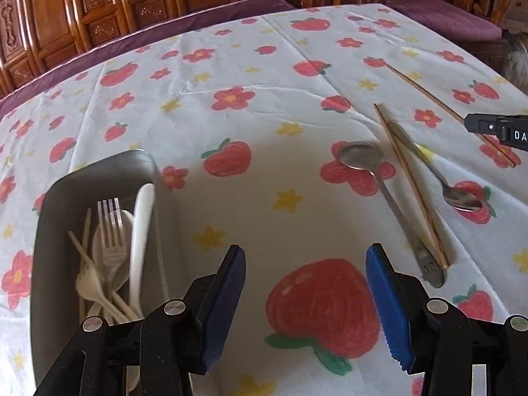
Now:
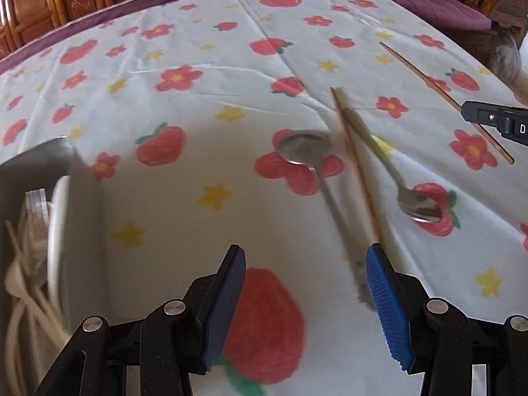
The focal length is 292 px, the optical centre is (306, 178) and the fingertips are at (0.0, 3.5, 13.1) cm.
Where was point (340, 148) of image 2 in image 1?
[390, 155]
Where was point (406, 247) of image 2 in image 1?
[455, 234]
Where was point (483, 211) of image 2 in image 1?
[513, 202]
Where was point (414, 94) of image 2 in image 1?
[444, 106]
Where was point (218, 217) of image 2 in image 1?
[294, 218]
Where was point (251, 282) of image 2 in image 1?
[332, 271]
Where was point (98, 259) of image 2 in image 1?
[181, 261]
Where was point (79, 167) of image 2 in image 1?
[159, 177]
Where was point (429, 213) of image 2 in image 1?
[471, 205]
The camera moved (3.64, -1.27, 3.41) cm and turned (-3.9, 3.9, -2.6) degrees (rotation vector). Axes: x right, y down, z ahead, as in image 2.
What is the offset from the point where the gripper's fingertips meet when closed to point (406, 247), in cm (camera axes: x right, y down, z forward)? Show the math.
Same point in image 1: (455, 234)
Lens distortion: too large to triangulate
Estimated depth ≈ 19.8 cm
Right of the camera ≈ 7.2 cm
Down from the camera ≈ 5.0 cm
From the fingertips = (right, down, depth) - fingertips = (7.2, 5.0, 19.8) - (0.0, 3.5, 13.1) = (7.2, 1.5, 6.7) cm
Between the fingers? no
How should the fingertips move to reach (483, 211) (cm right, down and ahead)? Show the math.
Same point in image 1: (513, 202)
Lens distortion: too large to triangulate
Estimated depth ≈ 22.1 cm
Right of the camera ≈ 15.5 cm
Down from the camera ≈ 2.9 cm
From the fingertips = (right, down, depth) - fingertips = (15.5, 2.9, 22.1) - (0.0, 3.5, 13.1) = (15.5, -0.6, 9.0) cm
Between the fingers? no
